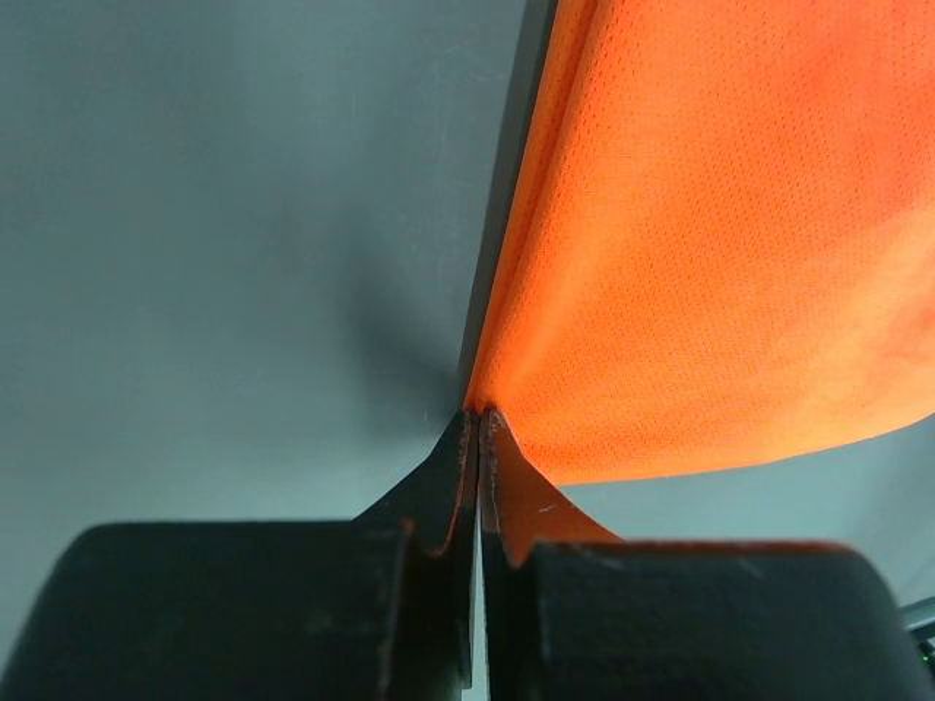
How far do I need to slide sideways to line up with the orange cloth seen at 712,303? Roughly is fine. Say it as you would aloud. -> six centimetres to the right
how far ahead along the gripper direction is the orange cloth seen at 712,303
Roughly is fine. Say it as you would aloud. -> two centimetres
